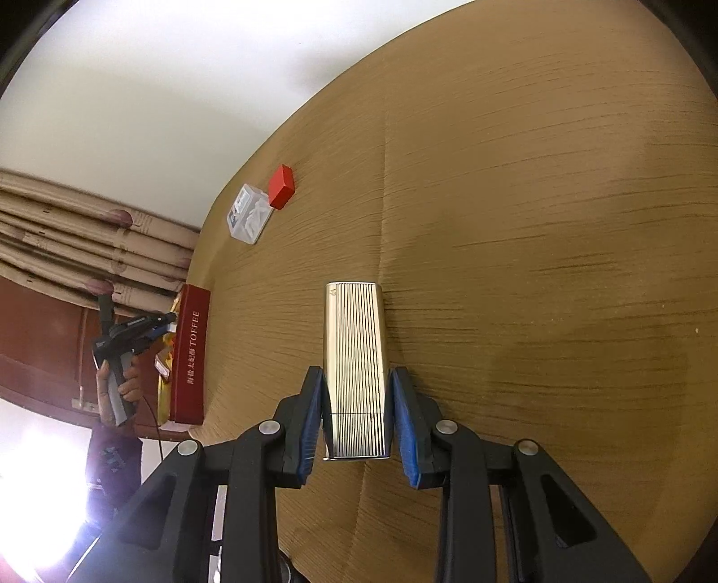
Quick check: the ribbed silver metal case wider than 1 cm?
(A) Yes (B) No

A

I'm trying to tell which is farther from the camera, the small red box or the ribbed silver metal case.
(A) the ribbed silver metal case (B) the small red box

B

